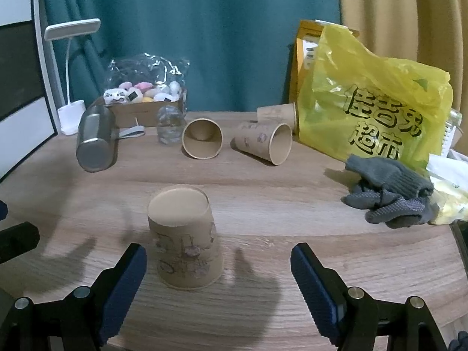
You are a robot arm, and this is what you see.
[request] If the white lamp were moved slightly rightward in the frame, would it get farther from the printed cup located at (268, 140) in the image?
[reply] No.
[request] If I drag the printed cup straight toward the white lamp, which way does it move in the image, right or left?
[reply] Left.
